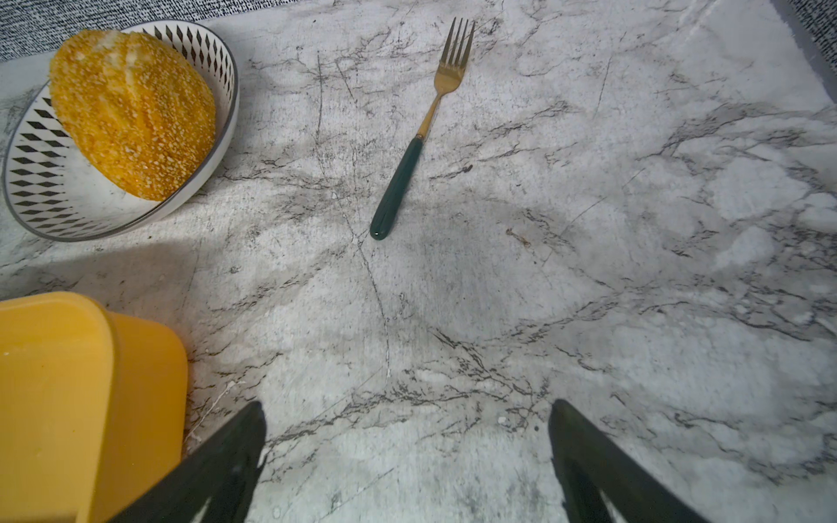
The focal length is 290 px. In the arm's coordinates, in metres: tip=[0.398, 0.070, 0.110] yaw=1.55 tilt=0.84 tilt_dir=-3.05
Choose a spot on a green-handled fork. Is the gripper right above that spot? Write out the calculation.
Green-handled fork: at (421, 131)
Where the gripper would land: (428, 400)
Offset right in the image ≈ -0.002 m
Offset up in the image ≈ 0.188 m
Image right, in the arm's axes = (cos(yaw), sin(yaw)) = (cos(1.55), sin(1.55)) = (0.021, 1.000)
Image up, in the arm's axes = (-sin(yaw), cos(yaw)) = (-1.000, 0.021)
Move = offset right × image right + offset up × image up = -0.002 × (0.021, 1.000) + 0.188 × (-1.000, 0.021) = (-0.188, 0.002) m
Goal = tip + move = (0.398, 0.070) + (-0.188, 0.002) = (0.210, 0.072) m
Distance to move = √((-0.188)² + 0.002²) = 0.188 m
Lined up (within 0.02 m)? 0.188 ≥ 0.02, so no
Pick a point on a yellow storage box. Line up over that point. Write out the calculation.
Yellow storage box: at (68, 397)
Where the gripper would land: (428, 400)
Offset right in the image ≈ -0.260 m
Offset up in the image ≈ -0.003 m
Image right, in the arm's axes = (cos(yaw), sin(yaw)) = (cos(1.55), sin(1.55)) = (0.021, 1.000)
Image up, in the arm's axes = (-sin(yaw), cos(yaw)) = (-1.000, 0.021)
Move = offset right × image right + offset up × image up = -0.260 × (0.021, 1.000) + (-0.003) × (-1.000, 0.021) = (-0.002, -0.260) m
Goal = tip + move = (0.398, 0.070) + (-0.002, -0.260) = (0.396, -0.190) m
Distance to move = √((-0.002)² + (-0.260)²) = 0.260 m
Lined up to begin with (within 0.02 m)? 0.260 ≥ 0.02, so no
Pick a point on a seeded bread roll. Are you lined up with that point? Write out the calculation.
Seeded bread roll: at (131, 107)
Where the gripper would land: (428, 400)
Offset right in the image ≈ -0.199 m
Offset up in the image ≈ 0.173 m
Image right, in the arm's axes = (cos(yaw), sin(yaw)) = (cos(1.55), sin(1.55)) = (0.021, 1.000)
Image up, in the arm's axes = (-sin(yaw), cos(yaw)) = (-1.000, 0.021)
Move = offset right × image right + offset up × image up = -0.199 × (0.021, 1.000) + 0.173 × (-1.000, 0.021) = (-0.177, -0.195) m
Goal = tip + move = (0.398, 0.070) + (-0.177, -0.195) = (0.221, -0.125) m
Distance to move = √((-0.177)² + (-0.195)²) = 0.263 m
Lined up (within 0.02 m)? 0.263 ≥ 0.02, so no
